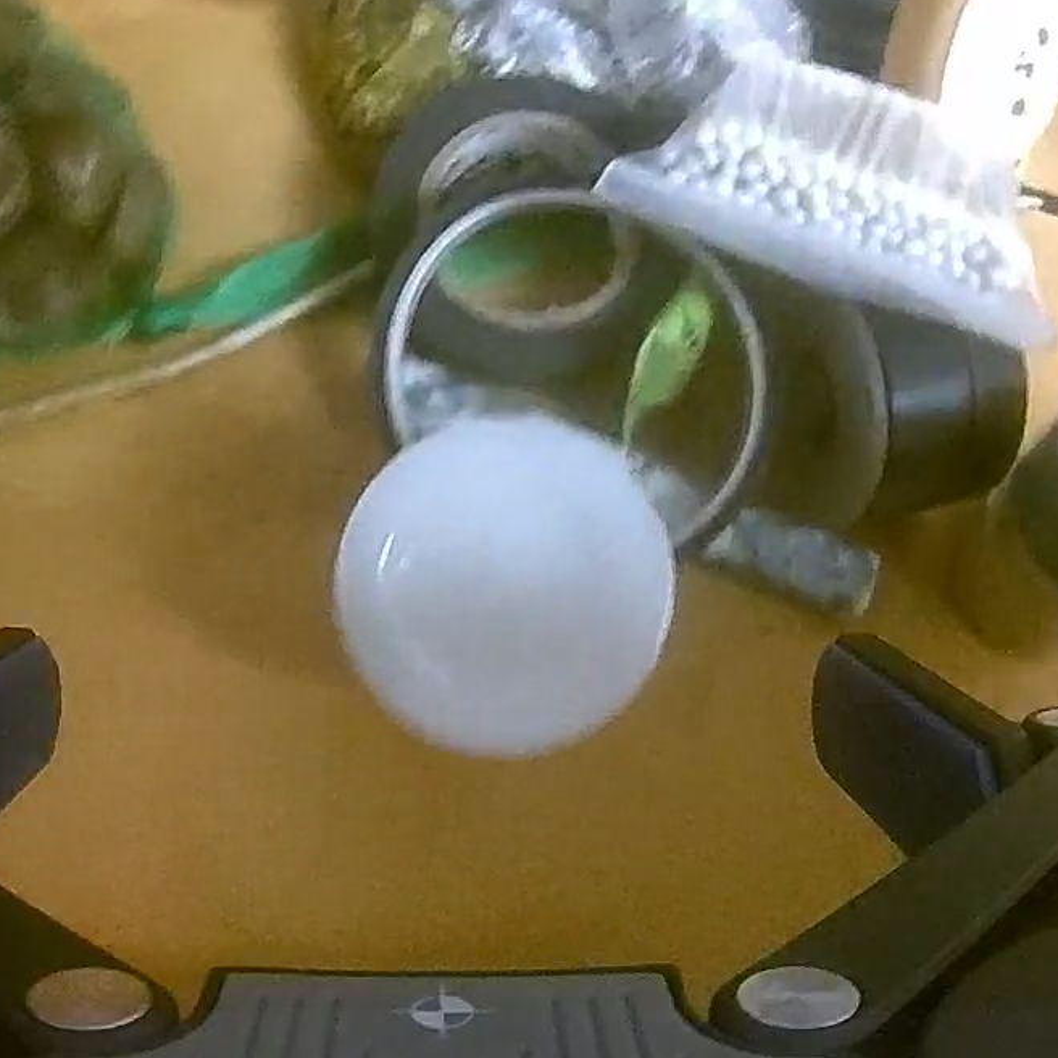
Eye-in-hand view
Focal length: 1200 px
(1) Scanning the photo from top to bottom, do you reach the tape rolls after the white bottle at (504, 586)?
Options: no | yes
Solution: no
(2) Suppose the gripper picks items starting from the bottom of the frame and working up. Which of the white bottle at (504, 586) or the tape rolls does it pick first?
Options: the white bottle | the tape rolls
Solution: the white bottle
